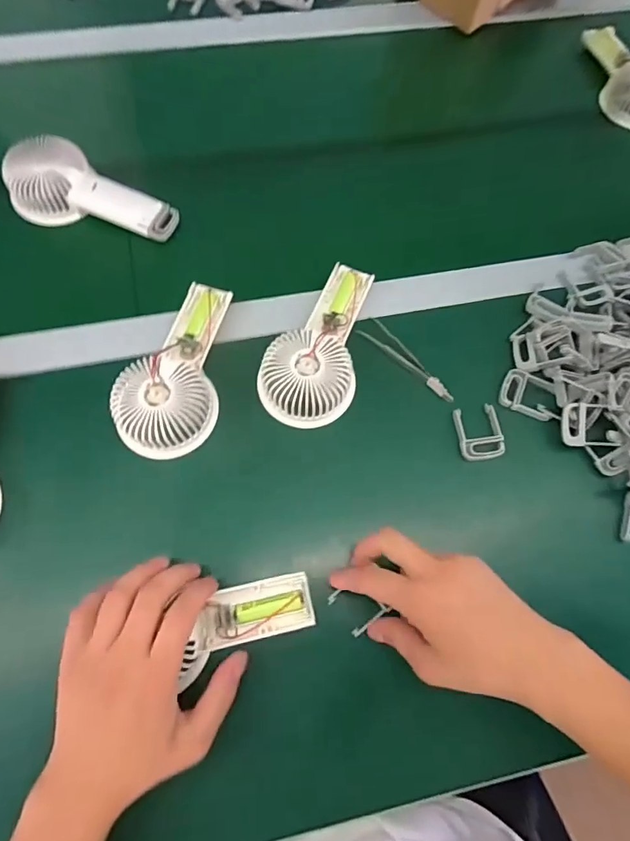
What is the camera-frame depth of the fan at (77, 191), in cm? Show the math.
Edge pixels: (5, 187), (178, 210)
True size across the view ≈ 17.7 cm
Size in pixels = sqrt((178 - 5)^2 + (210 - 187)^2) = 175 px
Focal length ≈ 470 px
Distance from the camera = focal length * true size / size in pixels = 470 * 17.7 / 175 = 47.5 cm
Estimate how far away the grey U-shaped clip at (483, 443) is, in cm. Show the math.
Edge pixels: (484, 404), (496, 458)
True size across the view ≈ 4.9 cm
Size in pixels = sqrt((496 - 484)^2 + (458 - 404)^2) = 55 px
Distance from the camera = focal length * true size / size in pixels = 470 * 4.9 / 55 = 41.9 cm
